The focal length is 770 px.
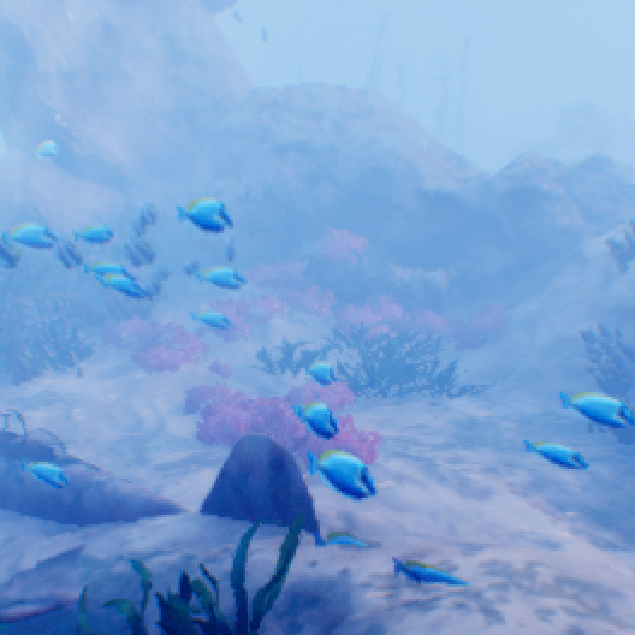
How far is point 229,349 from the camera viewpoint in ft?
59.8

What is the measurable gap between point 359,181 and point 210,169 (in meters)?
5.21

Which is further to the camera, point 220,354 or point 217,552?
point 220,354

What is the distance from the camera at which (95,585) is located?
7010mm

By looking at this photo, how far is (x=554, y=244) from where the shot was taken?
2039cm

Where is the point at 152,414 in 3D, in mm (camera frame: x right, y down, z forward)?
(-3265, 2015, 15219)

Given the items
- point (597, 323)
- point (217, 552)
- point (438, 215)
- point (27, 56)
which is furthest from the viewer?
point (27, 56)

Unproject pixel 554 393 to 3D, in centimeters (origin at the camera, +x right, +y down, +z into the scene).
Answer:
(484, 162, 1553)

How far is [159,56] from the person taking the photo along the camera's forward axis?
2806 centimetres

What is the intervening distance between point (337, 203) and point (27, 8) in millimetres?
11134

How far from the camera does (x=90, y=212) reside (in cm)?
2506

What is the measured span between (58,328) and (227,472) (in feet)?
40.5

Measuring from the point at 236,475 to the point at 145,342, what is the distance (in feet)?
35.7

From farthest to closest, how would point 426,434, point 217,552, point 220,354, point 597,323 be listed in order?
point 220,354
point 597,323
point 426,434
point 217,552

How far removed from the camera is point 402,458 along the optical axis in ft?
37.0

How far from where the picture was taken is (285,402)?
536 inches

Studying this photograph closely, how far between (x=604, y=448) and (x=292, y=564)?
7.96 meters

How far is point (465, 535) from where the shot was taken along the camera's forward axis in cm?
803

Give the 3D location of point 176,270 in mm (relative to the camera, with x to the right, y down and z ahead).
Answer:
(-4001, -1193, 22385)

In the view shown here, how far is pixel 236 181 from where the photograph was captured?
24.4 m

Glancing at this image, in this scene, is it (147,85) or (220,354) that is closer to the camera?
(220,354)

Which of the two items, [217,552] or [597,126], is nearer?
[217,552]

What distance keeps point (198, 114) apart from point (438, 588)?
25.2m
